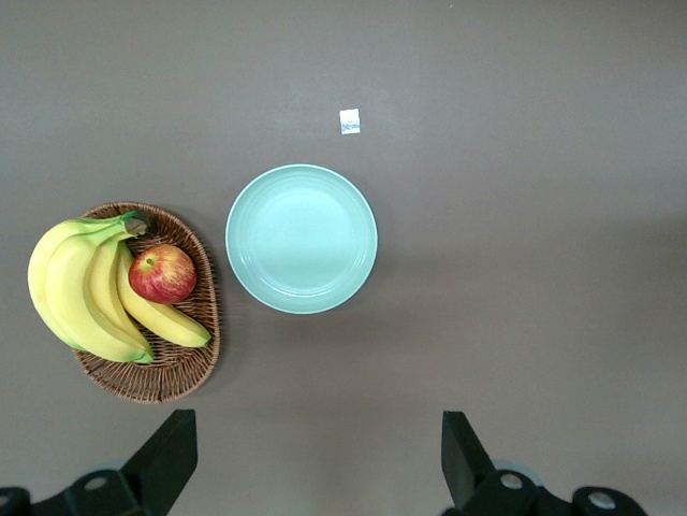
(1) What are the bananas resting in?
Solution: A brown wicker basket
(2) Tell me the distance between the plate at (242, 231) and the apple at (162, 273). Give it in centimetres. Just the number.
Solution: 11.3
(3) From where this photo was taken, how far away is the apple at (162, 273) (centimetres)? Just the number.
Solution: 50.0
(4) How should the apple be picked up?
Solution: Grip it gently around its sides so it doesn't bruise or slip.
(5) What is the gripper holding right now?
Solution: The gripper isn't holding anything; its jaws are open and apart.
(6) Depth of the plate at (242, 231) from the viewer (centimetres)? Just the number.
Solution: 55.5
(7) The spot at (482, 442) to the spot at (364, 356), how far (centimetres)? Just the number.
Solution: 23.1
